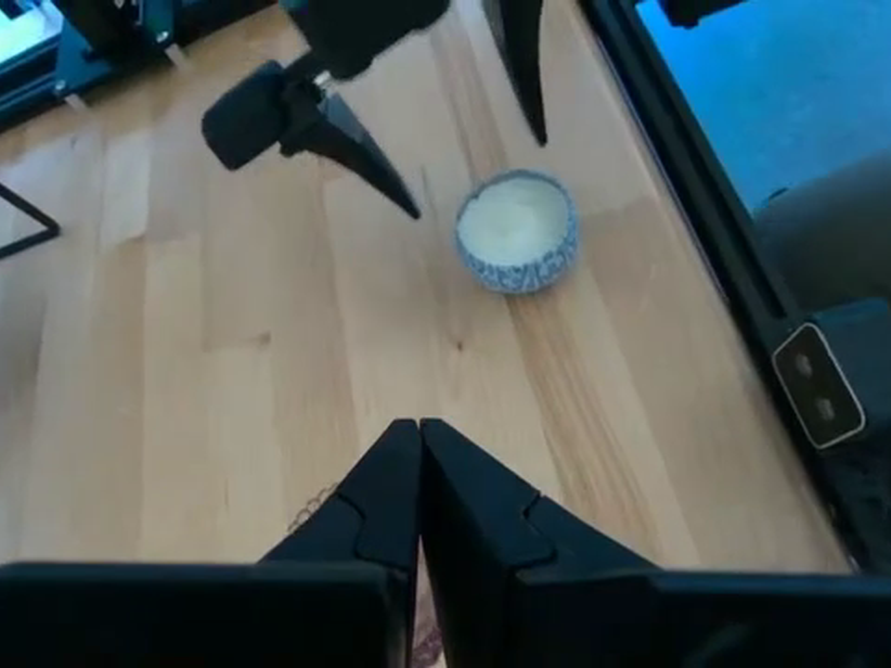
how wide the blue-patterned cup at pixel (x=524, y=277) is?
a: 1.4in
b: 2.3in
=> b
